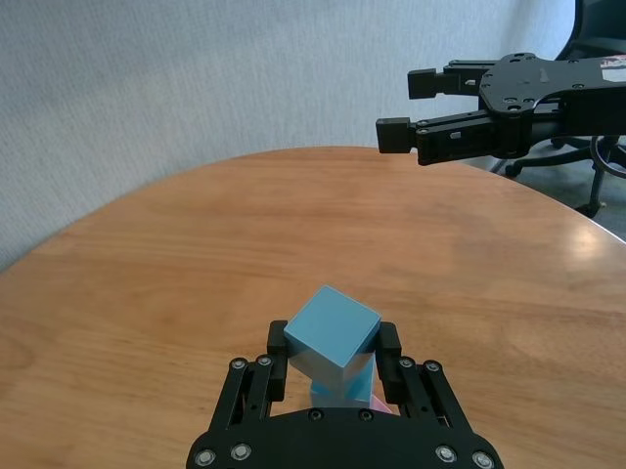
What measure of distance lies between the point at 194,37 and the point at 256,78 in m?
0.111

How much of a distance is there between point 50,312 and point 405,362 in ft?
1.026

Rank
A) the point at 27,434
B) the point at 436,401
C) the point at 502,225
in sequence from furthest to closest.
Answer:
the point at 502,225
the point at 27,434
the point at 436,401

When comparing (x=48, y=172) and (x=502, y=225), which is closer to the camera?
(x=502, y=225)

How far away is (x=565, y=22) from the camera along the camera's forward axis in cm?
149.7

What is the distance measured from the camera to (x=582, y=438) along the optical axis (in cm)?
21.1

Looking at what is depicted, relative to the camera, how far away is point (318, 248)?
35.1cm

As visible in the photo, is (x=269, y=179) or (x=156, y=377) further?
(x=269, y=179)

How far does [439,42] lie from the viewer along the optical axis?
90.8cm

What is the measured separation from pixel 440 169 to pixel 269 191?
192 mm

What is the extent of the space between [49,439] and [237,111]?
1.416 feet

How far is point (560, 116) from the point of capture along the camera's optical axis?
0.626ft

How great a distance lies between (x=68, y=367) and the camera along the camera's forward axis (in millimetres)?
281

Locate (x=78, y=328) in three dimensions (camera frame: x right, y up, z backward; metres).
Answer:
(-0.186, -0.073, -0.309)

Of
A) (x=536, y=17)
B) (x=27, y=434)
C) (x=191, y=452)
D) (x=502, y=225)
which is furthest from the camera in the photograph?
(x=536, y=17)

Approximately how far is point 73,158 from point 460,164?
419 millimetres

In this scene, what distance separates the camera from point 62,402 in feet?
0.855

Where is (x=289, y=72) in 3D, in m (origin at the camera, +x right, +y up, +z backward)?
(-0.030, 0.253, -0.584)

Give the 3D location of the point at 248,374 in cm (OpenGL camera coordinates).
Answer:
(-2.3, -5.2, -14.5)

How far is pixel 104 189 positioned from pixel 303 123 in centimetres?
34.1

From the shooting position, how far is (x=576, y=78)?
0.190 m

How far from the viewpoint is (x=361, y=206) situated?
39.1 cm

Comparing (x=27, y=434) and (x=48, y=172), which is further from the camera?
(x=48, y=172)
